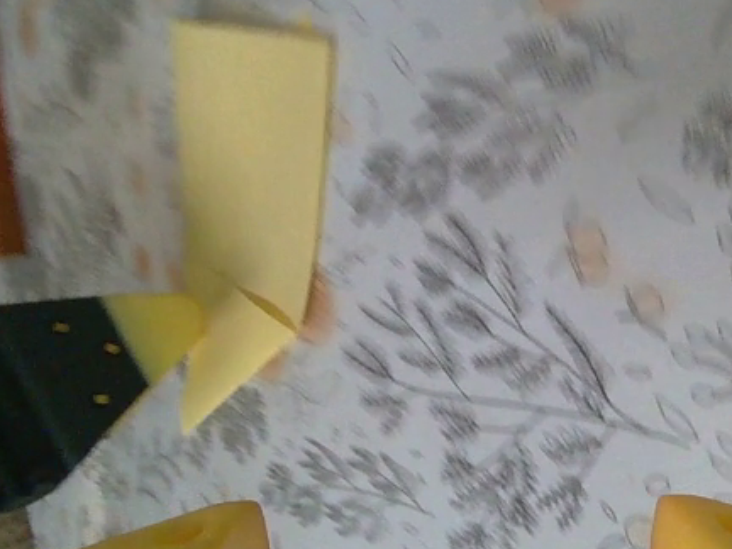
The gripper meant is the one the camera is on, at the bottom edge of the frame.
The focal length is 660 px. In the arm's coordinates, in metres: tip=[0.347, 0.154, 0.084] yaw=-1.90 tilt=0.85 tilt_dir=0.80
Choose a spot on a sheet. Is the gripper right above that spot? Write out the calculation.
Sheet: at (251, 127)
Going straight down, the gripper lands at: (691, 416)
Offset right in the image ≈ -0.173 m
Offset up in the image ≈ 0.077 m
Image right, in the arm's axes = (cos(yaw), sin(yaw)) = (cos(-1.90), sin(-1.90)) = (-0.323, -0.946)
Image up, in the arm's axes = (-sin(yaw), cos(yaw)) = (0.946, -0.323)
Move = offset right × image right + offset up × image up = -0.173 × (-0.323, -0.946) + 0.077 × (0.946, -0.323) = (0.129, 0.139) m
Target = tip + move = (0.347, 0.154) + (0.129, 0.139) = (0.476, 0.293) m
Length of the move = √(0.129² + 0.139²) = 0.190 m
Lined up (within 0.02 m)? 0.190 ≥ 0.02, so no
